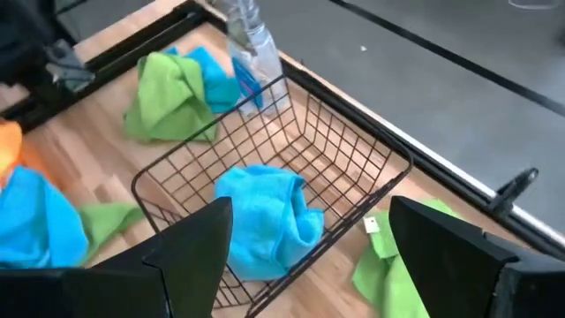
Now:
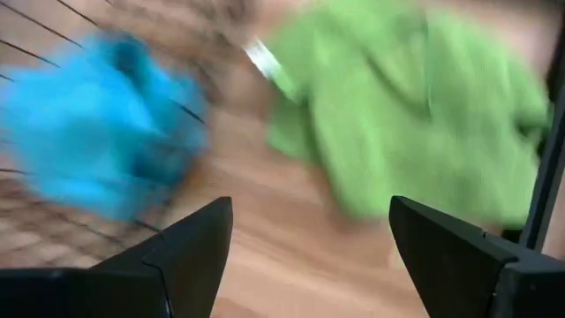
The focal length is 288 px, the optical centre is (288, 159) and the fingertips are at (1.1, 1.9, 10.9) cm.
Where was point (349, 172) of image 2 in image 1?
out of view
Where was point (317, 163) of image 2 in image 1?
[379, 313]
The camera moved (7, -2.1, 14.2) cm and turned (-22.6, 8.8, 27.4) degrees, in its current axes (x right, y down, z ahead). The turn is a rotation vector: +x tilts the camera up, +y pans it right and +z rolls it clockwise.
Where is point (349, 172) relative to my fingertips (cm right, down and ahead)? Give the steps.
Match in image 1: out of view, so can't triangulate
Estimated depth ~ 26.0 cm
Right of the camera = (x - centre x) * depth / focal length = (349 - 288) * 26.0 / 288 = 5.5 cm
Down from the camera = (y - centre y) * depth / focal length = (172 - 159) * 26.0 / 288 = 1.2 cm
From the fingertips = (right, down, depth) - fingertips = (5.5, 1.2, 26.0) - (1.1, 1.9, 10.9) = (4.4, -0.7, 15.1) cm
Between the fingers? no
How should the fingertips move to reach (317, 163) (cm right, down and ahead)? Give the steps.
Match in image 1: (379, 313)
Lens distortion: small
With the camera's turn undone = (379, 313) rotated by (22.6, -8.8, -27.4) degrees = (355, 147)
Shift in x = 355 - 317 = 38 px
Pixels from centre = 355 - 288 = 67 px
Depth = (focal length * move right - pixels from centre * move ahead) / shift = (288 * 7 - 67 * 14.2) / 38 = (2016 - 951.4) / 38 = 1064.6 / 38 = 28.0 cm
Right of the camera = (x - centre x) * depth / focal length = (317 - 288) * 28.0 / 288 = 2.8 cm
Down from the camera = (y - centre y) * depth / focal length = (163 - 159) * 28.0 / 288 = 0.4 cm
From the fingertips = (right, down, depth) - fingertips = (2.8, 0.4, 28.0) - (1.1, 1.9, 10.9) = (1.7, -1.5, 17.1) cm
Between the fingers? no
